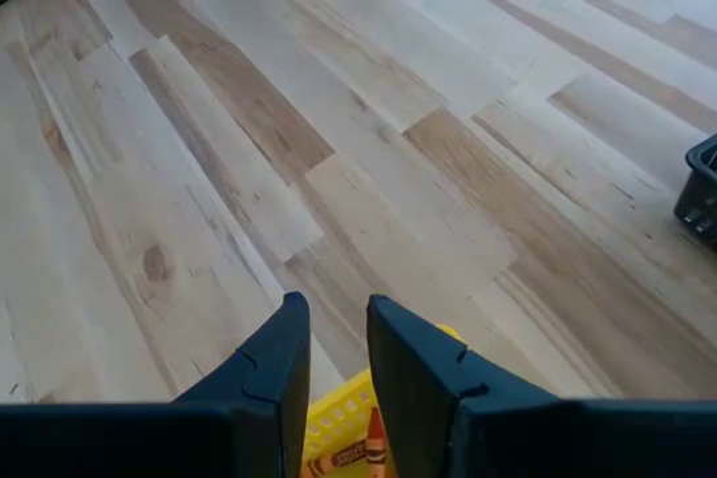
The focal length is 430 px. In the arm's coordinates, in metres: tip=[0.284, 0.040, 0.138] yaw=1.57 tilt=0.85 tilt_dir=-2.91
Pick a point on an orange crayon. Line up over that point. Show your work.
Orange crayon: at (373, 437)
Going straight down, the gripper lands at: (391, 389)
Gap right in the image ≈ -0.009 m
Gap up in the image ≈ -0.025 m
Image right, in the arm's axes = (cos(yaw), sin(yaw)) = (cos(1.57), sin(1.57)) = (0.001, 1.000)
Image up, in the arm's axes = (-sin(yaw), cos(yaw)) = (-1.000, 0.001)
Move = gap right × image right + gap up × image up = -0.009 × (0.001, 1.000) + (-0.025) × (-1.000, 0.001) = (0.025, -0.009) m
Target = tip + move = (0.284, 0.040) + (0.025, -0.009) = (0.309, 0.031) m
Length of the move = √(0.025² + (-0.009)²) = 0.027 m
Lined up before the move (within 0.02 m)? 0.027 ≥ 0.02, so no
